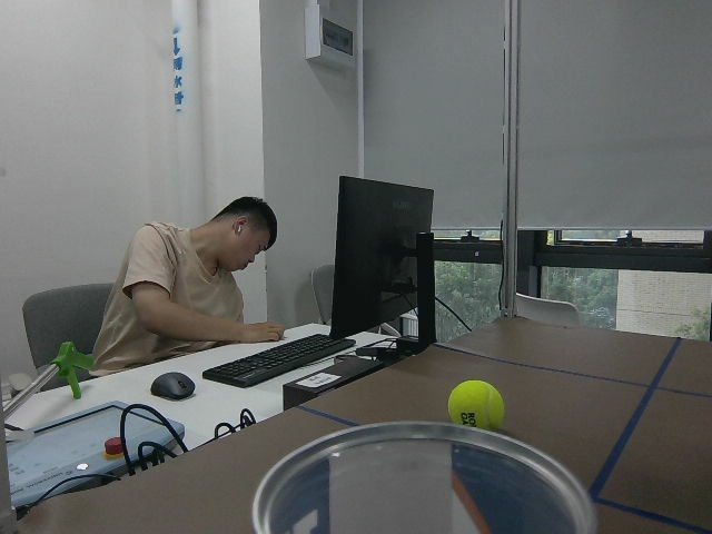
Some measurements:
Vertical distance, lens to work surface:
28.3 centimetres
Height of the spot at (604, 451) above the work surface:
0.0 centimetres
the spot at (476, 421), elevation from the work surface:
2.6 centimetres
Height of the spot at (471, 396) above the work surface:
5.4 centimetres
